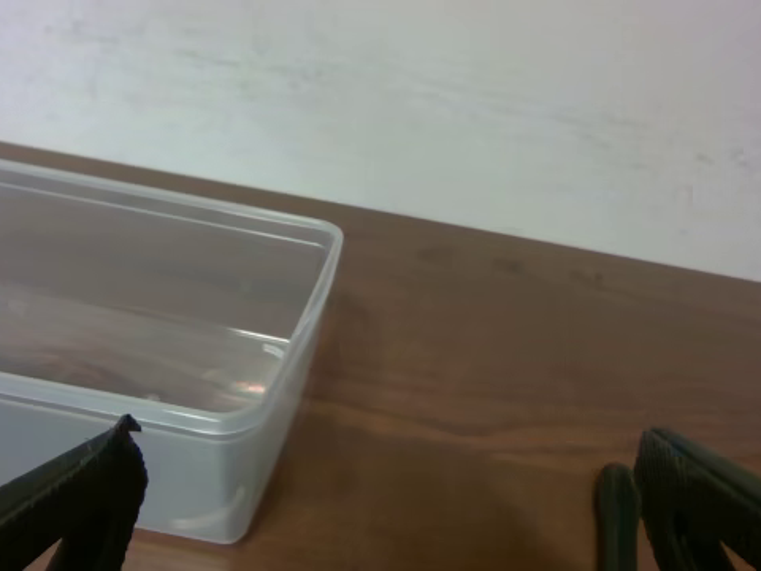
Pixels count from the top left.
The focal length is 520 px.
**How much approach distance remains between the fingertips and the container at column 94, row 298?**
~273 millimetres

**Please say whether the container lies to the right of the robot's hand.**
no

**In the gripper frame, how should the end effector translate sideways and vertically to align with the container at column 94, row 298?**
left by 220 millimetres and down by 100 millimetres

